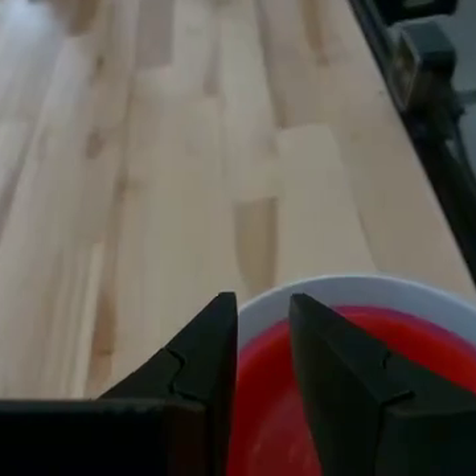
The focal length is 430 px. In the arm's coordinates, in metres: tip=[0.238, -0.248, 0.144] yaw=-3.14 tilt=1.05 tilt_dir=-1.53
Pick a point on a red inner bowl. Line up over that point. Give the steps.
Red inner bowl: at (273, 450)
Where the gripper would land: (262, 419)
Error right in the image ≈ 0.003 m
Error up in the image ≈ -0.011 m
Image right, in the arm's axes = (cos(yaw), sin(yaw)) = (cos(-3.14), sin(-3.14)) = (-1.000, -0.002)
Image up, in the arm's axes = (-sin(yaw), cos(yaw)) = (0.002, -1.000)
Move = error right × image right + error up × image up = 0.003 × (-1.000, -0.002) + (-0.011) × (0.002, -1.000) = (-0.003, 0.011) m
New position = tip + move = (0.238, -0.248) + (-0.003, 0.011) = (0.235, -0.237) m
Distance to move = √((-0.003)² + 0.011²) = 0.011 m
Lined up to begin with (within 0.02 m)? 0.011 < 0.02, so yes
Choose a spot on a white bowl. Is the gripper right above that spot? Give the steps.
White bowl: at (348, 290)
Where the gripper would land: (262, 419)
Error right in the image ≈ 0.042 m
Error up in the image ≈ 0.054 m
Image right, in the arm's axes = (cos(yaw), sin(yaw)) = (cos(-3.14), sin(-3.14)) = (-1.000, -0.002)
Image up, in the arm's axes = (-sin(yaw), cos(yaw)) = (0.002, -1.000)
Move = error right × image right + error up × image up = 0.042 × (-1.000, -0.002) + 0.054 × (0.002, -1.000) = (-0.042, -0.054) m
New position = tip + move = (0.238, -0.248) + (-0.042, -0.054) = (0.196, -0.302) m
Distance to move = √((-0.042)² + (-0.054)²) = 0.068 m
Lined up (within 0.02 m)? 0.068 ≥ 0.02, so no
